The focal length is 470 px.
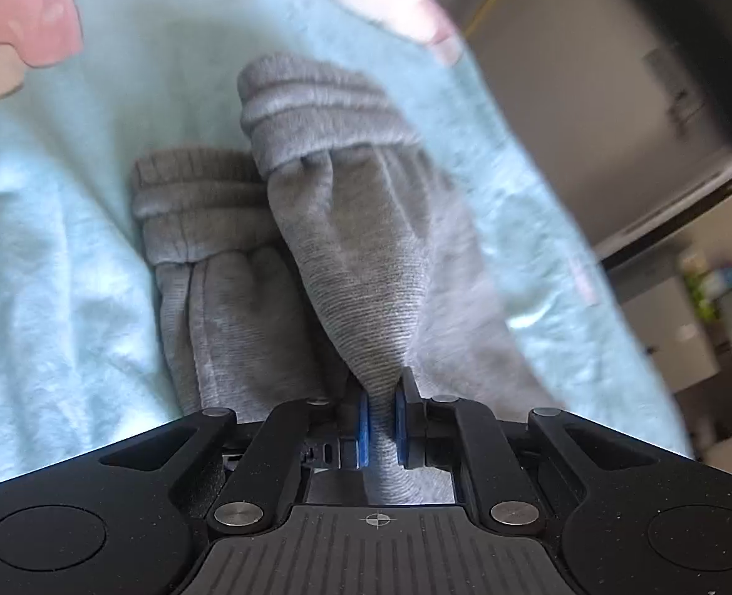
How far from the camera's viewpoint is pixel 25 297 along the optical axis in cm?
14.2

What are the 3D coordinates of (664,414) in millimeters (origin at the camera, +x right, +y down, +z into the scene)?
(414, 172, 552)

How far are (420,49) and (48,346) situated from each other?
531mm

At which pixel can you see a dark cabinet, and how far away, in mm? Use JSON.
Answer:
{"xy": [707, 20], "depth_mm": 1186}

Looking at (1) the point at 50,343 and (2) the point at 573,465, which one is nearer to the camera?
(2) the point at 573,465

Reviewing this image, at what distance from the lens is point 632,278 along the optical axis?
56.03 inches

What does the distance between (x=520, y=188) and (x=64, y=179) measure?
477 mm

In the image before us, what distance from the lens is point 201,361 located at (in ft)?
0.566

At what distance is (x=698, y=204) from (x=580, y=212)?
0.534m

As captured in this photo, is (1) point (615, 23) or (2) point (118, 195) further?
(1) point (615, 23)

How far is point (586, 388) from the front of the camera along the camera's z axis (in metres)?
0.412

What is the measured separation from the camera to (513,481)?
0.229ft

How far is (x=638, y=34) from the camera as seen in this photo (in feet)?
4.652

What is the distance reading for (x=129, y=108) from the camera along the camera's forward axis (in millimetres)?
213

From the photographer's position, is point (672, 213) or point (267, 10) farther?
point (672, 213)

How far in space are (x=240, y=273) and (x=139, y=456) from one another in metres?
0.124

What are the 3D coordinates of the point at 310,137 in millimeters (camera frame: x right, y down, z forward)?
(-22, -62, 176)

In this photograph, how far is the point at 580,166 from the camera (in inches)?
67.31

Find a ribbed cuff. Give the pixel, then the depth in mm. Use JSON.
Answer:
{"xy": [312, 113], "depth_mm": 180}

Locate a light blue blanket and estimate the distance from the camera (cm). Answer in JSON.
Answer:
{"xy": [11, 226], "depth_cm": 14.5}
